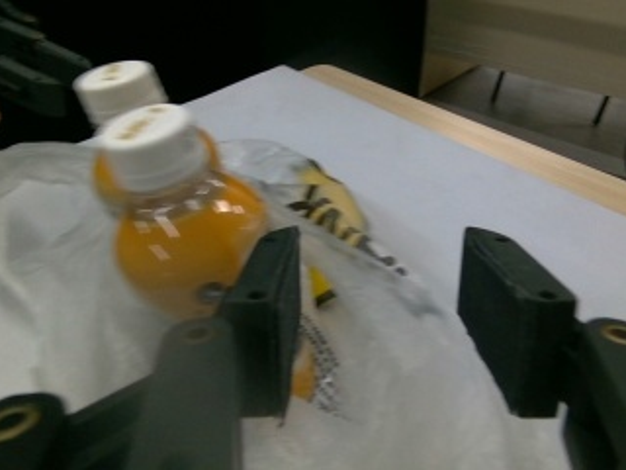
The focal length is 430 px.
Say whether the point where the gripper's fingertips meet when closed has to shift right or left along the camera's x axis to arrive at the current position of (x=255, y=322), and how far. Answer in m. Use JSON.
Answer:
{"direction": "left", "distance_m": 0.027}

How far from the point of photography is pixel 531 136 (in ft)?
5.13

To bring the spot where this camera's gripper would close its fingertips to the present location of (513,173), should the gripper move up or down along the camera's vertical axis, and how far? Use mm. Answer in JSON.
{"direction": "up", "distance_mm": 59}

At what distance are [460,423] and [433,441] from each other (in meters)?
0.02

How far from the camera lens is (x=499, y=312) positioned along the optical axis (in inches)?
3.12

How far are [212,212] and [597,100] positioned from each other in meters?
2.01

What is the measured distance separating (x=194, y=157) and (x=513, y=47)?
60.48 inches

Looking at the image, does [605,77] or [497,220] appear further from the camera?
[605,77]

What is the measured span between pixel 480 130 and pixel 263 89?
0.28 meters

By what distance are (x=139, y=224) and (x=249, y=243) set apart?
0.04 metres

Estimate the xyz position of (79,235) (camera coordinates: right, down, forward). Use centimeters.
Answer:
(-19.5, 0.1, 36.9)

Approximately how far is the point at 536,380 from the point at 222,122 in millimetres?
480

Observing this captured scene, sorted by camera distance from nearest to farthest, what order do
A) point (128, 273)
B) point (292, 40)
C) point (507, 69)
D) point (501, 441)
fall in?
point (128, 273)
point (501, 441)
point (292, 40)
point (507, 69)

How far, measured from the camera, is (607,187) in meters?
0.35

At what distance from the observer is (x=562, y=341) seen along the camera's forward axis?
2.71 inches

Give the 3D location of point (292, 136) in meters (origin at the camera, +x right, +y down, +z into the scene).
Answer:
(-0.021, -0.105, 0.453)

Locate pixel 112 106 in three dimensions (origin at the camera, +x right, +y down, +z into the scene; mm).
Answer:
(-81, -52, 177)

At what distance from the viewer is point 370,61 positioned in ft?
4.23

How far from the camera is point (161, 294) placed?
0.499 feet

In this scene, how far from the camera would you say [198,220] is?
0.14 metres

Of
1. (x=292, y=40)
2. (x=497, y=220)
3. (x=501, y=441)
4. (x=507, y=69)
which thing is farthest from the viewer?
(x=507, y=69)

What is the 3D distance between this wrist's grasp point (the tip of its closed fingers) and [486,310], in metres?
0.03

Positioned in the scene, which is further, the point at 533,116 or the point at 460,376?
the point at 533,116

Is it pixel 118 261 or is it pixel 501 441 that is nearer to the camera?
pixel 118 261

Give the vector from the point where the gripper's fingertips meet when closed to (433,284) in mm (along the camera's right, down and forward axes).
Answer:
(63, 27, 166)

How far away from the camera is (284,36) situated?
1.11 m

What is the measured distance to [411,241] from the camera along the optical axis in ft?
1.02
